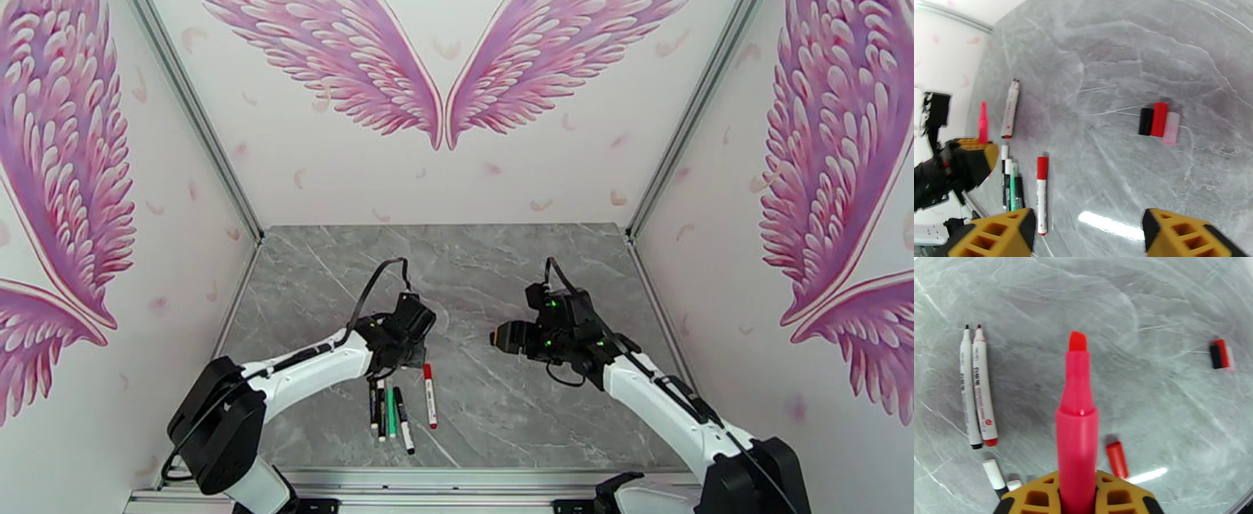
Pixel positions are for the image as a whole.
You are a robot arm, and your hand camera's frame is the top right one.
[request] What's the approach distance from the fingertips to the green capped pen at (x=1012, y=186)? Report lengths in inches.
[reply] 7.1 inches.
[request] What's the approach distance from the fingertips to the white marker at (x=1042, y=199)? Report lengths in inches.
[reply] 5.3 inches.
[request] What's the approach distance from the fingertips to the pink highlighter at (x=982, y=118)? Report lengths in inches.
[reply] 5.8 inches.
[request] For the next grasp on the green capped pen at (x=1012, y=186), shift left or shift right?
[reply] Looks like left.
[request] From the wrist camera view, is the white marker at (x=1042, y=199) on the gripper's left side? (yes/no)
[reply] Yes.
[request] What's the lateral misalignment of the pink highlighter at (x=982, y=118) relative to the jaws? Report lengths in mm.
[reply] Roughly 153 millimeters left.
